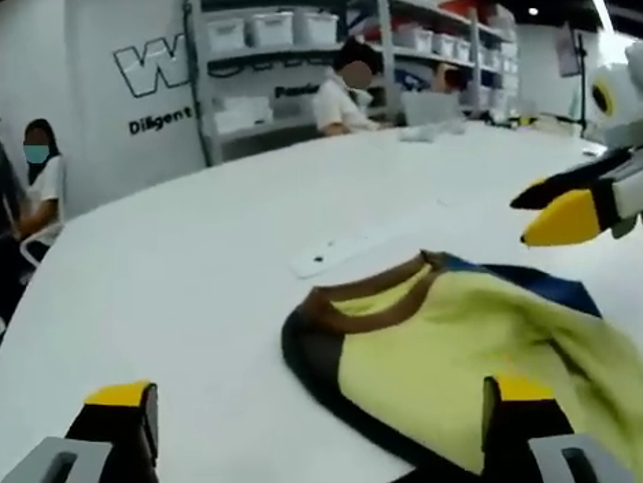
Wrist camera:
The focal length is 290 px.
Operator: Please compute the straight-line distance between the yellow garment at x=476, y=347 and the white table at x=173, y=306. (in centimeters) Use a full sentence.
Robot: The estimated distance from the white table at x=173, y=306 to the yellow garment at x=476, y=347 is 28.8 cm.
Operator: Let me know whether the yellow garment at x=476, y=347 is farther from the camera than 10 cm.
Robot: yes
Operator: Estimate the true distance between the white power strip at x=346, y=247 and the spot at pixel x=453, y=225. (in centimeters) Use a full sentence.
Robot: The distance from the white power strip at x=346, y=247 to the spot at pixel x=453, y=225 is 15.3 cm.
